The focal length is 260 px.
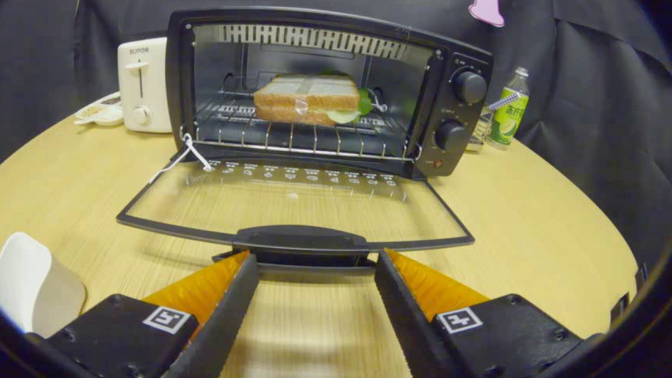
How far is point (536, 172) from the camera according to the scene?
15.69 inches

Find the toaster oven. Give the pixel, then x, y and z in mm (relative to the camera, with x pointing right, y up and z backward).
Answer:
[326,92], at (-8, 107, -234)

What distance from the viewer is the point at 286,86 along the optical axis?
0.247 m

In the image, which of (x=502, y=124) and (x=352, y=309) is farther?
(x=502, y=124)

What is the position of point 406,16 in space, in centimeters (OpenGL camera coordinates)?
(21.1, 54.3, -54.1)

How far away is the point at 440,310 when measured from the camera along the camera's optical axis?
0.088 meters

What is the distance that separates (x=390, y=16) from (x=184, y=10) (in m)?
0.606

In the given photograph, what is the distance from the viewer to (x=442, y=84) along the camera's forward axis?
220mm

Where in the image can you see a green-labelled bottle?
(510,108)

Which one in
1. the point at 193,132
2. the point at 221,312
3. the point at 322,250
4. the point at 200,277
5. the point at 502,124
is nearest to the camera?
the point at 221,312

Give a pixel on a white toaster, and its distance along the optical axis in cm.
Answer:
(144, 84), 24.5 cm

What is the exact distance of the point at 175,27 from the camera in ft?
0.497

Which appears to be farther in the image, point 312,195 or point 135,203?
point 312,195

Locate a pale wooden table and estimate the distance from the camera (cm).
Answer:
[516,225], 24.9 cm

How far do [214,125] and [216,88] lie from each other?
2.96 inches

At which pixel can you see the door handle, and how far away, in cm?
(300, 239), 14.8 cm

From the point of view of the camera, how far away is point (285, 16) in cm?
16.6

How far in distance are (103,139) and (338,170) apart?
1.236 feet

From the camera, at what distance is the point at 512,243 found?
223mm

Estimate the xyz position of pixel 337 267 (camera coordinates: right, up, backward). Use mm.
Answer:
(1, -55, -151)

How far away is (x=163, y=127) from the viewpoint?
30.0cm

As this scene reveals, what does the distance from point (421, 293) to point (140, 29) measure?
32.65 inches
